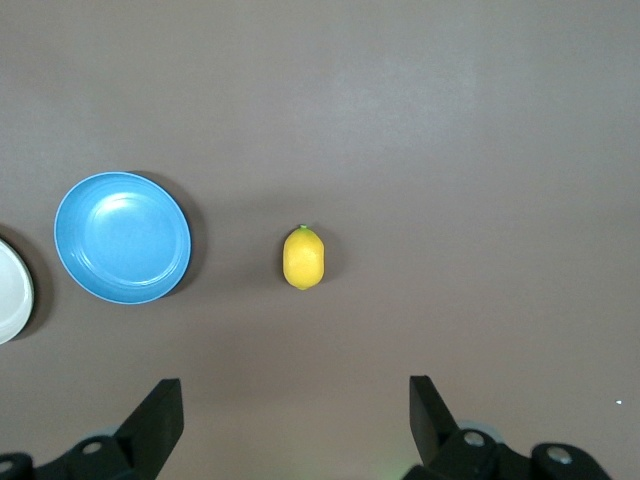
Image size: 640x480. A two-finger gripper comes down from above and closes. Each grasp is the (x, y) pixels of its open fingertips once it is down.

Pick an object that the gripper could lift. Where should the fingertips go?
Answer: [[276, 257], [330, 257]]

